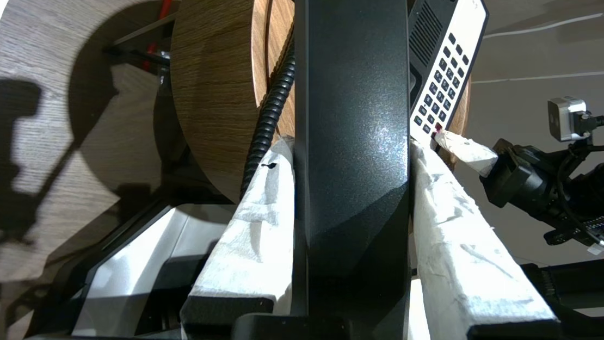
**Guess how far the surface at (191, 3) is from the lens. Measure in meters.**
About 0.336 metres.

**Given the surface at (190, 47) and the surface at (182, 249), return the one farther from the camera.**
The surface at (182, 249).

**For my depth test, please say which of the surface at (192, 87) and the surface at (41, 218) is the farther object.**
The surface at (41, 218).

